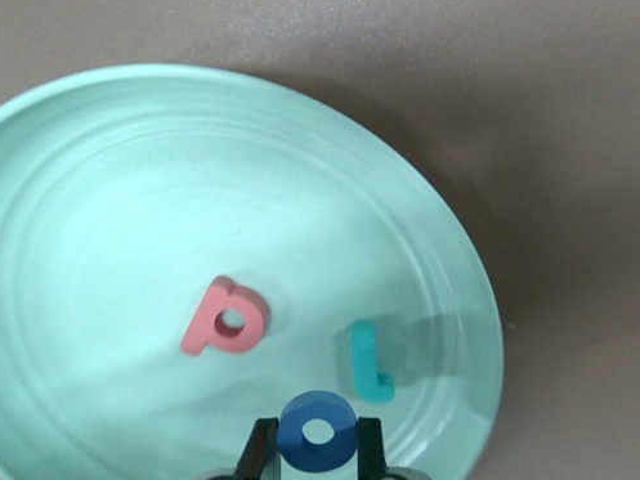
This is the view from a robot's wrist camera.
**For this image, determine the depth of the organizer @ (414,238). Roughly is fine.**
Not in this picture

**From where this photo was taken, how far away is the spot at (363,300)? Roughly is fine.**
17 cm

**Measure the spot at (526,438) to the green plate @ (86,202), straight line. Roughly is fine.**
19 cm

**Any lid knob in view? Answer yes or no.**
No

